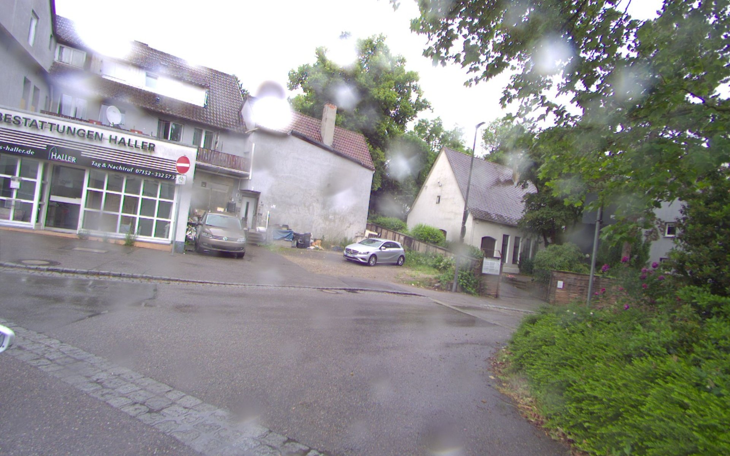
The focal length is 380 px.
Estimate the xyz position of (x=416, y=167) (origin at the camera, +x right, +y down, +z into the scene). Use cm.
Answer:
(809, -1117, 6108)

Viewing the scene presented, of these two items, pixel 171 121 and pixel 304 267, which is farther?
pixel 171 121

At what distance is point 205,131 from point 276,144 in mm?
4487

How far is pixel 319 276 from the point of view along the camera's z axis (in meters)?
14.5

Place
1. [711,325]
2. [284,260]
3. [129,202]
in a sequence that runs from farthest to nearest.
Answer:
[284,260]
[129,202]
[711,325]

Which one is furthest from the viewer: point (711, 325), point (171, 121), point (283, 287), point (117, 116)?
point (171, 121)

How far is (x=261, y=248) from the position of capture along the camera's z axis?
70.9 ft

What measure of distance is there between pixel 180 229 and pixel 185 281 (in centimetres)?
582

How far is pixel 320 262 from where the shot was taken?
18584 millimetres

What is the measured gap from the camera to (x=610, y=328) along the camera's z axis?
4.57 metres

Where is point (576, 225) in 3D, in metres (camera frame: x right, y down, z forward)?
(16.81, -0.96, 30.09)

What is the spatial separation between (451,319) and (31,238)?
13.0 metres

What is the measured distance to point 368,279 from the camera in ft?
53.6

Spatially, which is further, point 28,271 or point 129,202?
point 129,202

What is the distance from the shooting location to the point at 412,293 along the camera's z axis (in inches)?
574

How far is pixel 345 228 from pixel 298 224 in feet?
11.9

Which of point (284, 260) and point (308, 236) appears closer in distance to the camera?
point (284, 260)

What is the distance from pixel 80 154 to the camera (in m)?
12.2

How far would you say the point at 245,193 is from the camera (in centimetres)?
2551

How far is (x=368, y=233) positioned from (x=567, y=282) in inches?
550

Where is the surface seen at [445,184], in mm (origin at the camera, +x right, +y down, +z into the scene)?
(7097, -4655, 33669)

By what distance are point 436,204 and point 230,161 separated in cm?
1854

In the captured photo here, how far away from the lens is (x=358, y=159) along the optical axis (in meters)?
28.5
